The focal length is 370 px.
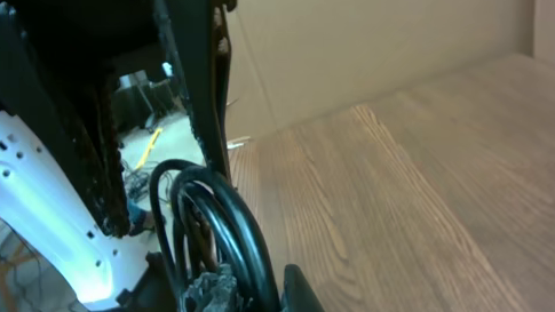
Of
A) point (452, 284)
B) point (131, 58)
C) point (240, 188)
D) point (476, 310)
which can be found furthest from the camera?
point (240, 188)

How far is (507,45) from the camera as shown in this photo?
892 mm

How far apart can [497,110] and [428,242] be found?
36.5 centimetres

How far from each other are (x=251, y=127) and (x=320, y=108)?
0.18 meters

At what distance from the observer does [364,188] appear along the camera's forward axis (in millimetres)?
645

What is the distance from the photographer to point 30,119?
11.5 cm

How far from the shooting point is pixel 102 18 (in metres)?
0.13

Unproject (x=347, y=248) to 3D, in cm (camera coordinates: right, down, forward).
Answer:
(10.1, 13.5, 54.5)

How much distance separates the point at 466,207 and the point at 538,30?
53.0 cm

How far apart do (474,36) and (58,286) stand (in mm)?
2168

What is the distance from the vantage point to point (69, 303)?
180.6cm

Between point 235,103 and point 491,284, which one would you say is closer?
point 491,284

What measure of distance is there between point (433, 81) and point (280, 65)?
0.37 metres

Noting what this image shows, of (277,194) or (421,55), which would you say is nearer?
(277,194)

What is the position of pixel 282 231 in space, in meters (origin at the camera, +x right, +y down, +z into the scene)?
(0.007, 0.125, 0.621)

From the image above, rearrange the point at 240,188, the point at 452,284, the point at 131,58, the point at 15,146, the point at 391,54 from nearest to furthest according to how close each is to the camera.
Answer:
the point at 131,58 → the point at 15,146 → the point at 452,284 → the point at 240,188 → the point at 391,54

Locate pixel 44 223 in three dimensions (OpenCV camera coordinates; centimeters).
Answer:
(-20.5, 5.9, 32.3)

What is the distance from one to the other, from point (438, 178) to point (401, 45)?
403mm

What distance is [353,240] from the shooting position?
55.4 cm

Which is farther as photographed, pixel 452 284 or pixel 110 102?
pixel 452 284

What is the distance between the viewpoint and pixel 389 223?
0.56 metres

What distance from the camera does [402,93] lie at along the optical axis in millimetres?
901

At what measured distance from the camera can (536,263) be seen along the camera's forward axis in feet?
1.43
